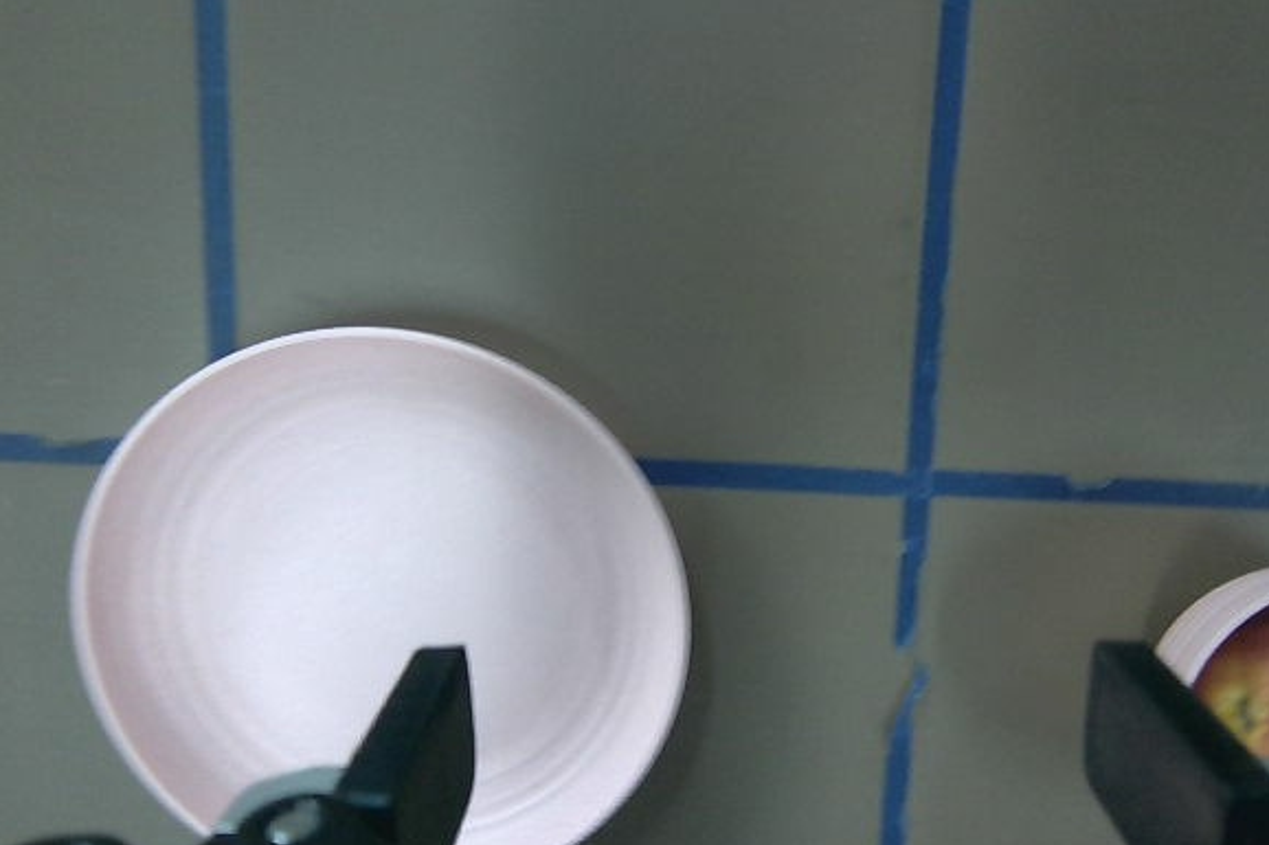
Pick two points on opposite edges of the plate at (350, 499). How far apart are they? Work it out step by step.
Physical size ≈ 20.0 cm
Edge pixels: (79, 528), (687, 668)
Size in pixels = √((687 - 79)² + (668 - 528)²) = 624 px
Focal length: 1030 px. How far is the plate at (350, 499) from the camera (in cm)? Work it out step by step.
Distance from the camera = focal length · physical size / size in pixels = 1030 · 20.0 / 624 = 33.0 cm
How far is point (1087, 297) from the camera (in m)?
0.359
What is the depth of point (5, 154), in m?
0.335
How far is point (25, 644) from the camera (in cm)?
36.1
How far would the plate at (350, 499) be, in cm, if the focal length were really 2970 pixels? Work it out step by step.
Distance from the camera = focal length · physical size / size in pixels = 2970 · 20.0 / 624 = 95.2 cm
